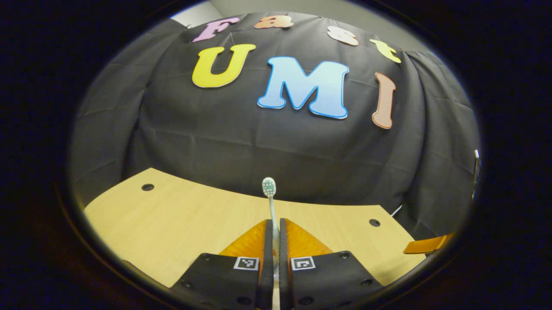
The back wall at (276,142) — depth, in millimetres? ~626 mm
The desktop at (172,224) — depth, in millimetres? ~260 mm
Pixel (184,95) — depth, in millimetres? ~591 mm
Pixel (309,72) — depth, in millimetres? ~540 mm
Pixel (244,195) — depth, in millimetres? ~524 mm
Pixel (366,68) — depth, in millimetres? ~495 mm
